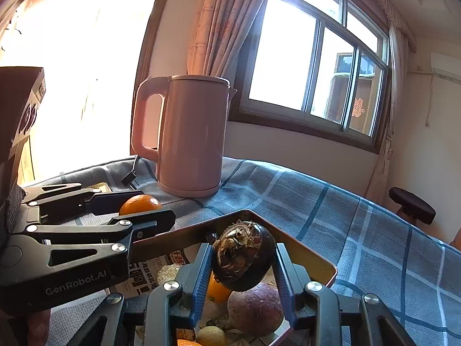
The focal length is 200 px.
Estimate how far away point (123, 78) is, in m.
0.753
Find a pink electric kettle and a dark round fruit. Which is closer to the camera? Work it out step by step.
Pink electric kettle: pixel (188, 157), depth ≈ 34.9 cm
Dark round fruit: pixel (244, 251), depth ≈ 10.2 cm
Comparison: 10.2 < 34.9
Closer: dark round fruit
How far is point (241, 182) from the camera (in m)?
0.428
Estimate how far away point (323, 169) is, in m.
1.585
